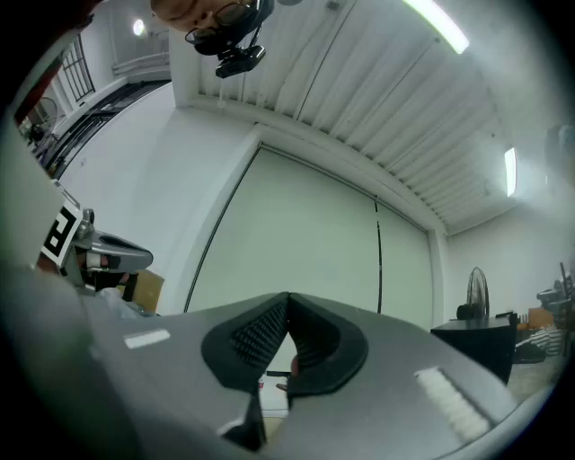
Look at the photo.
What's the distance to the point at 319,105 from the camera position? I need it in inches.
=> Roughly 46.7 in.
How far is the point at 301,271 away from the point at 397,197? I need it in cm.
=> Roughly 183.8 cm.
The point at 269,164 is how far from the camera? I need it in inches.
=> Roughly 54.4 in.
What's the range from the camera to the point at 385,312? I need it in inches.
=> Roughly 46.2 in.
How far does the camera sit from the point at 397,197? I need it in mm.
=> Roughly 1693 mm.
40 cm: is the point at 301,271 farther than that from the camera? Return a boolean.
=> True
